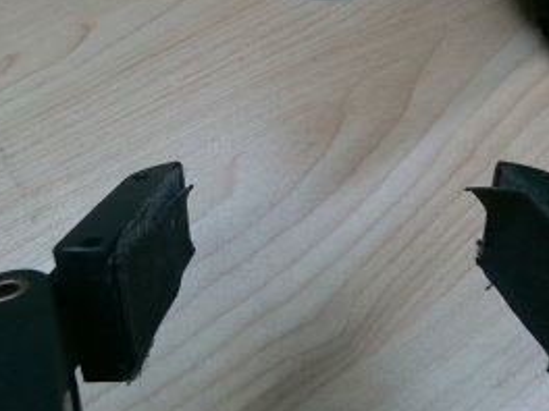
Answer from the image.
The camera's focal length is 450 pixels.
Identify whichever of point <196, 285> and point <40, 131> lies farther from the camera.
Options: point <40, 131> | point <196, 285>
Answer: point <40, 131>
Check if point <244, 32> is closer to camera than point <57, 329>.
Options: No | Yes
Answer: No
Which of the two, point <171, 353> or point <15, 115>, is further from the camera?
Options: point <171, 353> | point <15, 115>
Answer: point <15, 115>
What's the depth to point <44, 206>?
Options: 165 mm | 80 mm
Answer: 165 mm
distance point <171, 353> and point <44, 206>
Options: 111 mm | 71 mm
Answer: 71 mm
